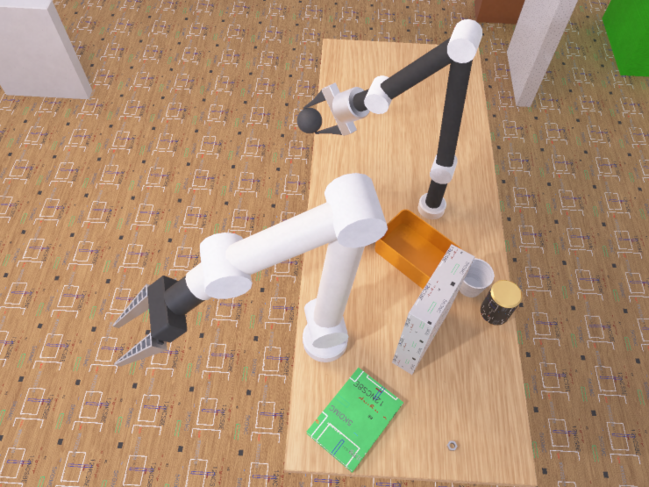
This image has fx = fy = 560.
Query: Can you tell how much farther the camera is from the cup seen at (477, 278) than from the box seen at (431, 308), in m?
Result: 0.35
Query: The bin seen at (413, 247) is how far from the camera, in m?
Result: 1.50
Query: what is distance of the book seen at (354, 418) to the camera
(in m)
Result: 1.25
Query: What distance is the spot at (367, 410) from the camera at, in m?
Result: 1.26
